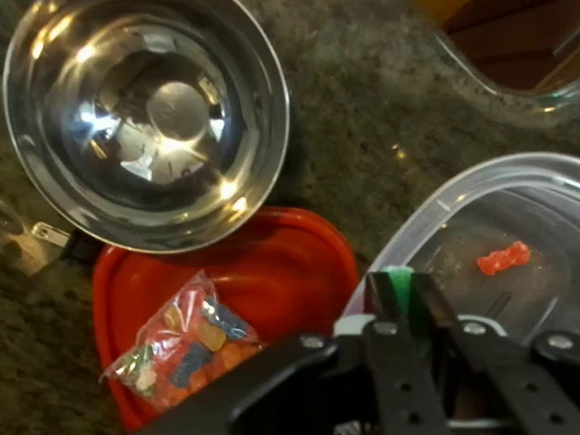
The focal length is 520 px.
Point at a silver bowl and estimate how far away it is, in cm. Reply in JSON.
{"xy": [177, 113], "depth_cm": 26.0}
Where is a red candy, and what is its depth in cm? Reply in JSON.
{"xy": [503, 258], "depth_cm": 29.9}
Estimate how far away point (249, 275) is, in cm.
30.0
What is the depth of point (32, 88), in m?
0.223
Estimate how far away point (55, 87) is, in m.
0.230
